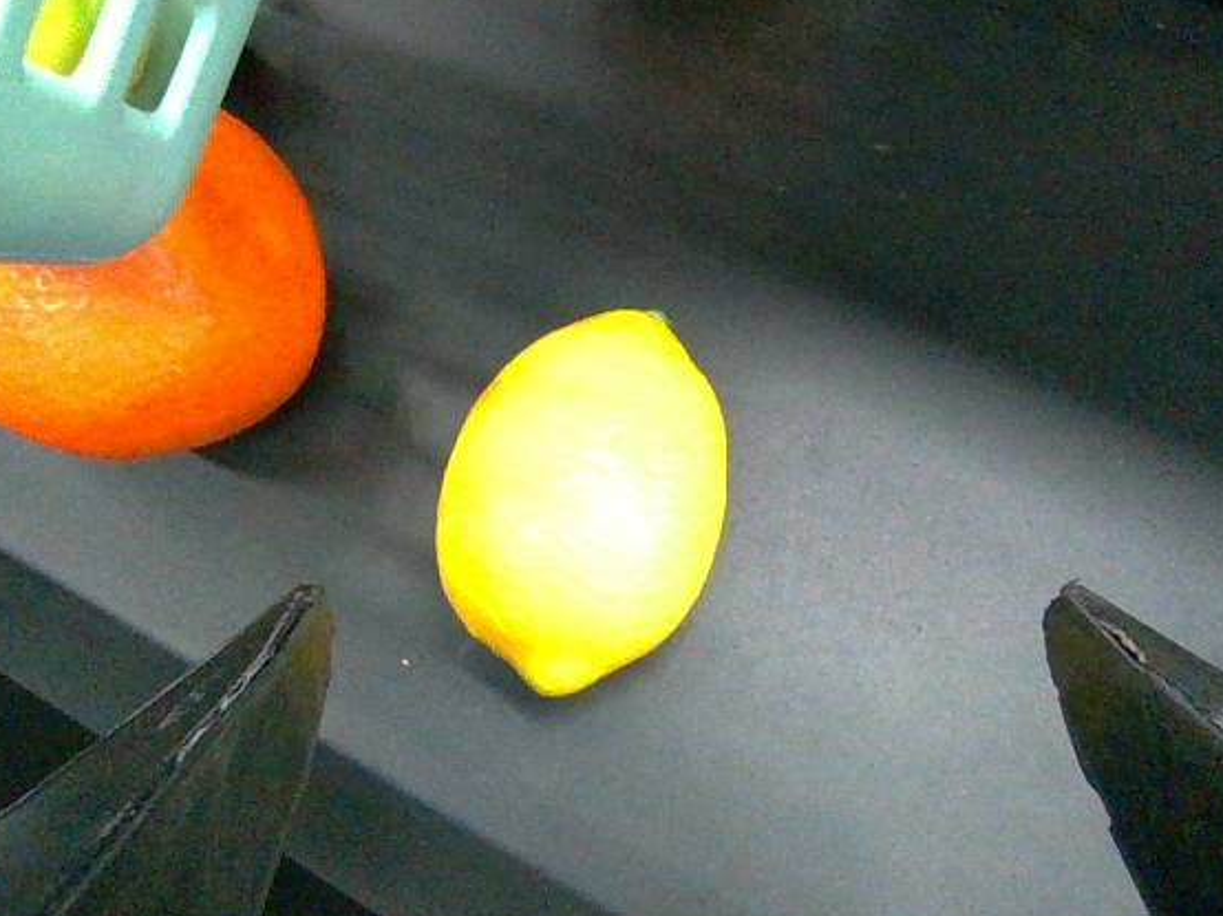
Determine whether the lemon at (581, 508) is narrower than 3.2 centimetres. Reply YES or NO.
Answer:
NO
Between the lemon at (581, 508) and the light-blue basket, which is at greater depth?
Answer:
The lemon is deeper.
What distance is the orange at (160, 349) from the camera at? Report lengths in centimetres.
Answer:
18.5 centimetres, roughly.
